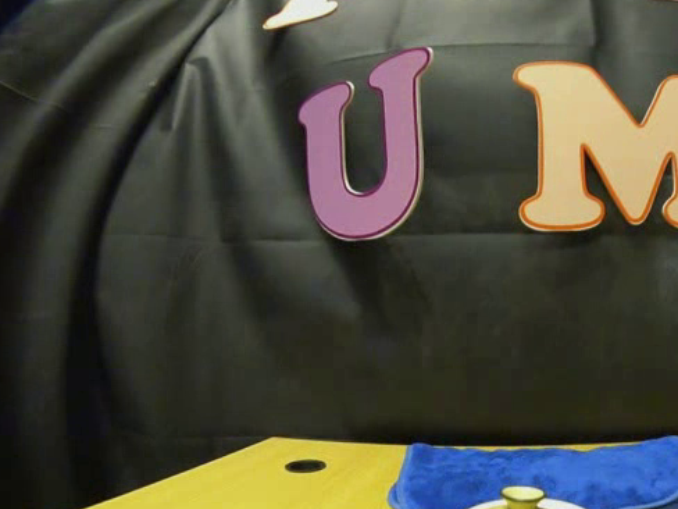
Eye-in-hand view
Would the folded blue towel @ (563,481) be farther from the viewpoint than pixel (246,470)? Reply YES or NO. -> NO
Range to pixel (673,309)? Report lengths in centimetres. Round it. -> 48
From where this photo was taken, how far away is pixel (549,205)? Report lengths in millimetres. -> 572
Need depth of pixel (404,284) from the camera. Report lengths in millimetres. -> 648
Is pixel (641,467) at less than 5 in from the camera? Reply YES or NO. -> NO
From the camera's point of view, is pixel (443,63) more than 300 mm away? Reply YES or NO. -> YES
